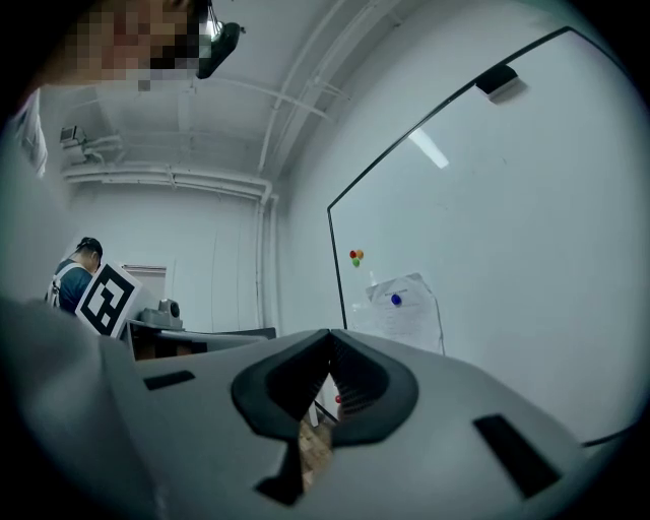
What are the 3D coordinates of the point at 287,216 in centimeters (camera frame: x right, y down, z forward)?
(-58.3, -59.7, 217.6)

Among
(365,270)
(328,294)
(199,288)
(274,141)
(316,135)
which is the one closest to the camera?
(365,270)

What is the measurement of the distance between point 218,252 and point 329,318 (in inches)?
58.78

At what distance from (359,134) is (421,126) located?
2.881 feet

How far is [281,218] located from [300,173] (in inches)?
27.45

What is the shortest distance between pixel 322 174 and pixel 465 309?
152.6cm

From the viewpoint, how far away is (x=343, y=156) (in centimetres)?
112.7

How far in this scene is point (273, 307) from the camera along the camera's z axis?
1715 mm

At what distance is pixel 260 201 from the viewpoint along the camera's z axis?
77.69 inches

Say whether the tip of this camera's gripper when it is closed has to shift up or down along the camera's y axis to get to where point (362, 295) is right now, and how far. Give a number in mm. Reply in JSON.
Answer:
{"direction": "down", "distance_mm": 78}

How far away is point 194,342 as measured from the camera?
0.094 meters

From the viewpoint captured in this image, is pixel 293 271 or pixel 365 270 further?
pixel 293 271

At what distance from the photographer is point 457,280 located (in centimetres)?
26.8

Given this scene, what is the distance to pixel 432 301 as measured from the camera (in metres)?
0.313

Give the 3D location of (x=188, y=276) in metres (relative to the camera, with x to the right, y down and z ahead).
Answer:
(-1.543, 0.216, 1.347)

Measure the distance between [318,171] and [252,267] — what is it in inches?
53.24

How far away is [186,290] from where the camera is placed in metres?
1.296

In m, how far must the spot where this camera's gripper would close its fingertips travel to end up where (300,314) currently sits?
1.576

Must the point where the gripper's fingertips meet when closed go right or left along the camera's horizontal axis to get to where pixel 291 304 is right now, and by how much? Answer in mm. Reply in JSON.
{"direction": "left", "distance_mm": 421}

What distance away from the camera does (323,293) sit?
1215 mm

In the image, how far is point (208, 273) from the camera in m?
1.479

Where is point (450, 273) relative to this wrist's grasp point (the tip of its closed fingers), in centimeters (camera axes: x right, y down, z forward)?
(27.6, -1.7, 17.6)

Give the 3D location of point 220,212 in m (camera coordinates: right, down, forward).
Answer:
(-1.396, -0.584, 1.728)

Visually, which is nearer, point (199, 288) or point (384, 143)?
point (384, 143)

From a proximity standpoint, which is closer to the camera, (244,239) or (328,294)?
(328,294)

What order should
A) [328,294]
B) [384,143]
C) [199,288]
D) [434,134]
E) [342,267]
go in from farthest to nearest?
[199,288], [328,294], [384,143], [342,267], [434,134]
